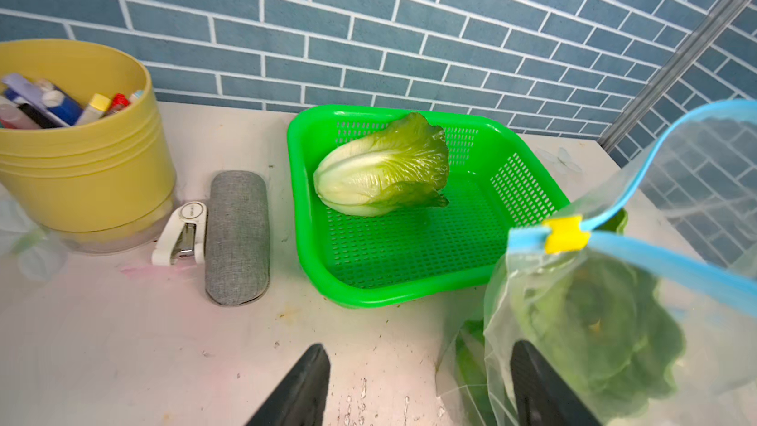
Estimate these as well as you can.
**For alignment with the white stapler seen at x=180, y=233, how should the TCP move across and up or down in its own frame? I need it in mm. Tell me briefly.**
Move 249 mm left and 108 mm down.

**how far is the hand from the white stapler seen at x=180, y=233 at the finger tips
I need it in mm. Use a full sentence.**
The white stapler seen at x=180, y=233 sits 335 mm from the gripper's fingertips.

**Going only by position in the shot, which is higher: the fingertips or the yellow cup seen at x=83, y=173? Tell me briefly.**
In the shot, the yellow cup seen at x=83, y=173 appears higher than the fingertips.

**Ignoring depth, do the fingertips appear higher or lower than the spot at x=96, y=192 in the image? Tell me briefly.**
In the image, the fingertips appear lower than the spot at x=96, y=192.

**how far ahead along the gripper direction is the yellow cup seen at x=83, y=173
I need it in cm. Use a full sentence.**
Along the gripper's pointing direction, the yellow cup seen at x=83, y=173 lies ahead of the fingertips by 14.5 cm.

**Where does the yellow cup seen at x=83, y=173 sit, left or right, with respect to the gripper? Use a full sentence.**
The yellow cup seen at x=83, y=173 is positioned to the gripper's left.

